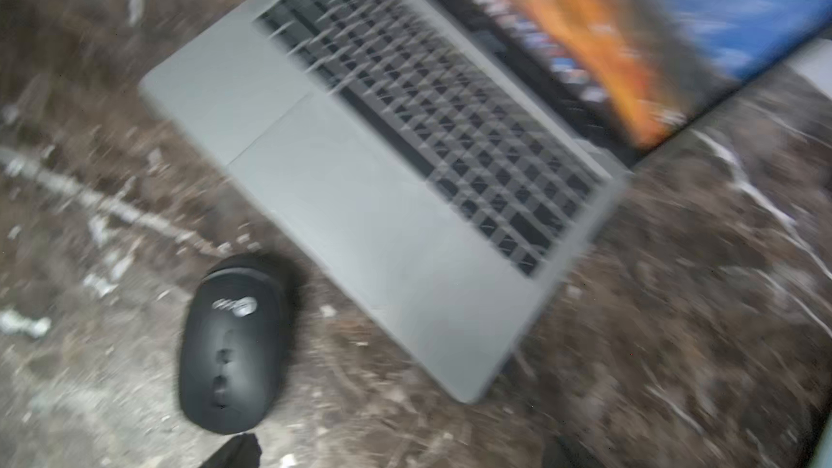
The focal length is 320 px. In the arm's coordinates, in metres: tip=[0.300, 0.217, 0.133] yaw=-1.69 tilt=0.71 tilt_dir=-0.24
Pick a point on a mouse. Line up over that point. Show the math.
Mouse: pixel (236, 337)
Going straight down, the gripper lands at: (381, 392)
Error right in the picture ≈ -0.085 m
Error up in the picture ≈ 0.032 m
Picture right, in the arm's axes = (cos(yaw), sin(yaw)) = (cos(-1.69), sin(-1.69)) = (-0.119, -0.993)
Picture up, in the arm's axes = (-sin(yaw), cos(yaw)) = (0.993, -0.119)
Move = error right × picture right + error up × picture up = -0.085 × (-0.119, -0.993) + 0.032 × (0.993, -0.119) = (0.042, 0.081) m
Target = tip + move = (0.300, 0.217) + (0.042, 0.081) = (0.342, 0.298) m
Distance to move = √(0.042² + 0.081²) = 0.091 m
Lined up already (within 0.02 m)? 0.091 ≥ 0.02, so no
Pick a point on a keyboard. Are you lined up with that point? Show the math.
Keyboard: pixel (468, 139)
Going straight down, the gripper lands at: (381, 392)
Error right in the picture ≈ 0.065 m
Error up in the picture ≈ 0.177 m
Picture right, in the arm's axes = (cos(yaw), sin(yaw)) = (cos(-1.69), sin(-1.69)) = (-0.119, -0.993)
Picture up, in the arm's axes = (-sin(yaw), cos(yaw)) = (0.993, -0.119)
Move = error right × picture right + error up × picture up = 0.065 × (-0.119, -0.993) + 0.177 × (0.993, -0.119) = (0.168, -0.086) m
Target = tip + move = (0.300, 0.217) + (0.168, -0.086) = (0.468, 0.131) m
Distance to move = √(0.168² + (-0.086)²) = 0.189 m
Lined up (within 0.02 m)? 0.189 ≥ 0.02, so no
